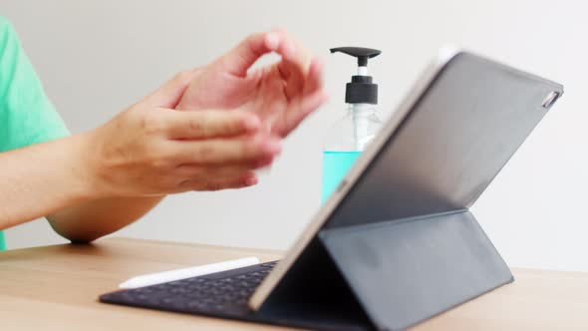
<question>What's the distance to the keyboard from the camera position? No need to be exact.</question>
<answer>Approximately 72 centimetres</answer>
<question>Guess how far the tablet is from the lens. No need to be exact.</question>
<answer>Approximately 67 centimetres</answer>
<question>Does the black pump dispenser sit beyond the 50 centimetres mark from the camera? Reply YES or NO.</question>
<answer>YES</answer>
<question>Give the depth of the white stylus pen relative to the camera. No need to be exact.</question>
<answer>Approximately 79 centimetres</answer>
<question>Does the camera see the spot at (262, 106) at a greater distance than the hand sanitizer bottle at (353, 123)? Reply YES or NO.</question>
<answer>NO</answer>
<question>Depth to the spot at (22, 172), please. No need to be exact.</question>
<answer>Approximately 86 centimetres</answer>
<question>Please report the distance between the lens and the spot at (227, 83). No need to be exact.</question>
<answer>Approximately 85 centimetres</answer>
